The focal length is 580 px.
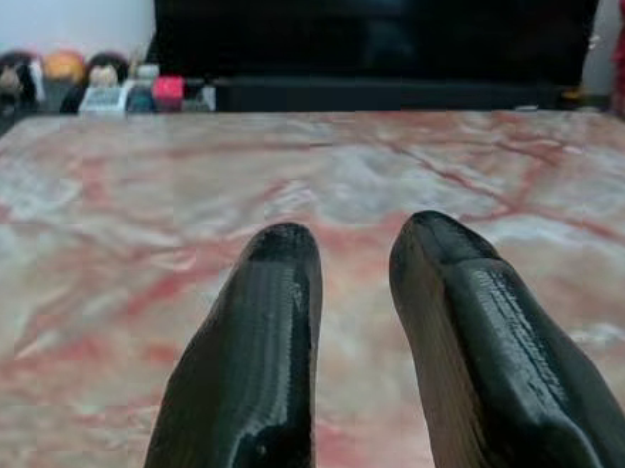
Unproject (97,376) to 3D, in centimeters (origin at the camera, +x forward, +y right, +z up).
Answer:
(34.8, -12.8, -8.5)

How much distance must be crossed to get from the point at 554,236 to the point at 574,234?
2.0cm

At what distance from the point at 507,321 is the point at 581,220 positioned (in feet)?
1.75

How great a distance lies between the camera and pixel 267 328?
0.231 feet

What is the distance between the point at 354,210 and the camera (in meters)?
0.55

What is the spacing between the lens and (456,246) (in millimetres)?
82

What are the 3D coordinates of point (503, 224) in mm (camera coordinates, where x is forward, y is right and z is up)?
(531, 177, 9)

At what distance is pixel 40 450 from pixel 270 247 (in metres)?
0.27

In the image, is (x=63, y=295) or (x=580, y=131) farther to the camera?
(x=580, y=131)

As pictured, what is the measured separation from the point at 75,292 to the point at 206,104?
0.92 metres

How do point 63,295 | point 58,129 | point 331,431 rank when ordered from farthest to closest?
point 58,129
point 63,295
point 331,431

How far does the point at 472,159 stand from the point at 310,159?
7.60 inches

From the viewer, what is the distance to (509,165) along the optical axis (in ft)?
2.19

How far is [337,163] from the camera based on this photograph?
2.167ft

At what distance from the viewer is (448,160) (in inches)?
26.50

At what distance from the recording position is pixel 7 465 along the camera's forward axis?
0.961 ft

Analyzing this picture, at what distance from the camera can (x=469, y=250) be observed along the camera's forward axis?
8.1 centimetres

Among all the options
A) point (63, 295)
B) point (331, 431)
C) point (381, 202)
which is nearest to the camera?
point (331, 431)

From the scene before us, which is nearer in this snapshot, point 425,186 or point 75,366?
point 75,366

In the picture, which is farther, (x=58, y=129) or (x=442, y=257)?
(x=58, y=129)

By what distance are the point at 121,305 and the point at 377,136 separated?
444 mm

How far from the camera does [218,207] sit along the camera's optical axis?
551 millimetres

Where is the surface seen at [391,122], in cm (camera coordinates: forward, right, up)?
(81.3, 11.3, 15.9)
